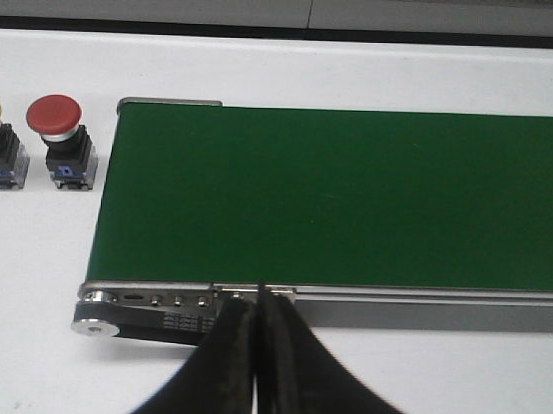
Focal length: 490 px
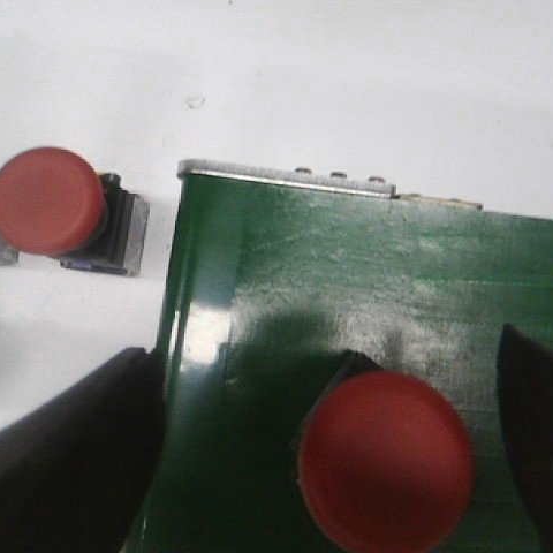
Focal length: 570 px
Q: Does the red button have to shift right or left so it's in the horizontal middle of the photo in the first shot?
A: right
